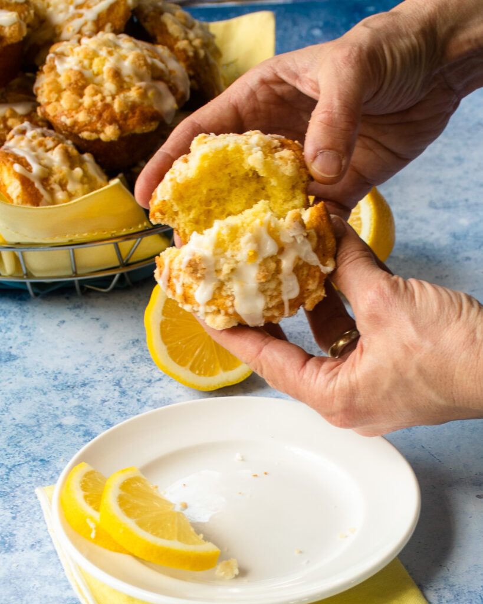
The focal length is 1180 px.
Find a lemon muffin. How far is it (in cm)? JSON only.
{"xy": [242, 230], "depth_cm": 49.1}
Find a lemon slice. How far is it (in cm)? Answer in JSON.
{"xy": [151, 524], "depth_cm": 47.8}
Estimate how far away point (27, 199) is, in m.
0.61
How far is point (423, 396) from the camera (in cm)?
47.8
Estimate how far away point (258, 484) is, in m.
0.52
